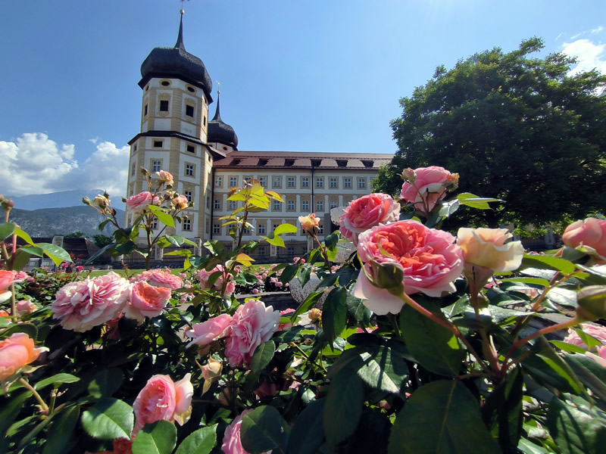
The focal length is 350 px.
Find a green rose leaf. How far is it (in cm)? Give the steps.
Pixel: (108, 419)
Endpoints: (82, 421), (134, 418)
Apparent size = √((134 − 82)² + (421 − 418)²) = 52 px
Physical size ≈ 5.1 cm
Distance = focal length × physical size / apparent size = 350 × 5.1 / 52 = 34.3 cm
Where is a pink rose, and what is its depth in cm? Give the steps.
Pixel: (413, 258)
Endpoints: (358, 275), (461, 250)
Apparent size = √((461 − 358)² + (275 − 250)²) = 106 px
Physical size ≈ 10.1 cm
Distance = focal length × physical size / apparent size = 350 × 10.1 / 106 = 33.3 cm
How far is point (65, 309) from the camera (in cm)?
35.4
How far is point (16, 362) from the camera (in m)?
0.338
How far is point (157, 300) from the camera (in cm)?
36.1
